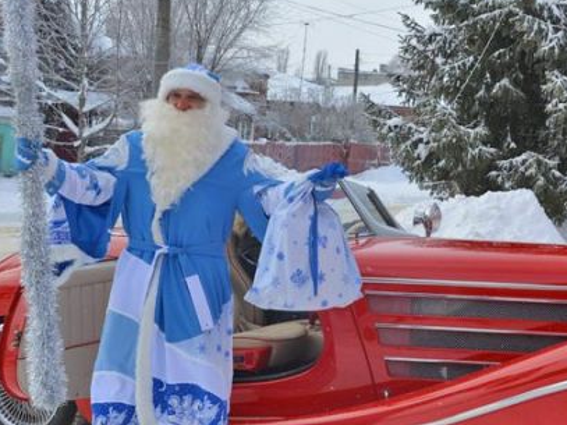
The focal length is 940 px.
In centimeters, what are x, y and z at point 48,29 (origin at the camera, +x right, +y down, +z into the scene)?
(-526, -409, 2151)

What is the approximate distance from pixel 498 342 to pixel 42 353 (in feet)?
6.68

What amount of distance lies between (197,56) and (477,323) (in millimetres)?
25822

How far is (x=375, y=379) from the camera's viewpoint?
176 inches

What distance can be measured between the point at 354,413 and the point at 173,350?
91 cm

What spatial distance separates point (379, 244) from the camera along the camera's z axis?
4.72m

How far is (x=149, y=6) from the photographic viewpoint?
92.3ft

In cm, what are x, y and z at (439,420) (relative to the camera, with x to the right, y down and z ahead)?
(66, 88, 395)

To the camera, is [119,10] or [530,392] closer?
[530,392]

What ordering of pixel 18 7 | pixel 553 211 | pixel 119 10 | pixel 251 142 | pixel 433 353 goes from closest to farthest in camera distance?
pixel 18 7, pixel 433 353, pixel 553 211, pixel 119 10, pixel 251 142

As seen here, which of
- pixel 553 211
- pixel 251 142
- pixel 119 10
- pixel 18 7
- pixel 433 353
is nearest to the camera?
pixel 18 7

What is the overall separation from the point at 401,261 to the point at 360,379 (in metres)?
0.60

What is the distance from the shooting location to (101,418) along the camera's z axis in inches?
150

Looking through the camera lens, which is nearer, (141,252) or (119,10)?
(141,252)

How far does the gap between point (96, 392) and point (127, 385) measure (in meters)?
0.13

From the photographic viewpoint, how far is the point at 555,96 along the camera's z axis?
35.6 feet

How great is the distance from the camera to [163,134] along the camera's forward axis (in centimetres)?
393

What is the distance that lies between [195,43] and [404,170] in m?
17.5

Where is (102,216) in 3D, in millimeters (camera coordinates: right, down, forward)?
(-779, 18, 4123)

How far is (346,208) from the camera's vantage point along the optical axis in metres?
5.17

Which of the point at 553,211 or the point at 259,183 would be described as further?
the point at 553,211

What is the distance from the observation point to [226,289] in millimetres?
3888

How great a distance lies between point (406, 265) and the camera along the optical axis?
14.7 ft
